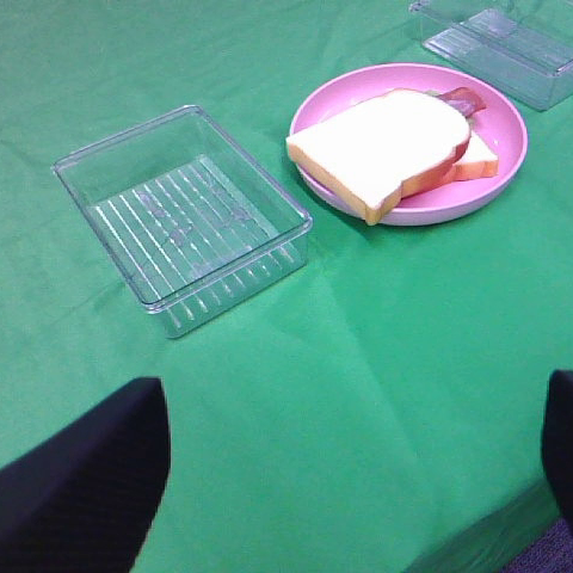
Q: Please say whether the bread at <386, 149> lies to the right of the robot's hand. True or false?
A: True
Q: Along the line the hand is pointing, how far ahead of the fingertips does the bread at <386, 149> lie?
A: About 41.0 cm, forward only.
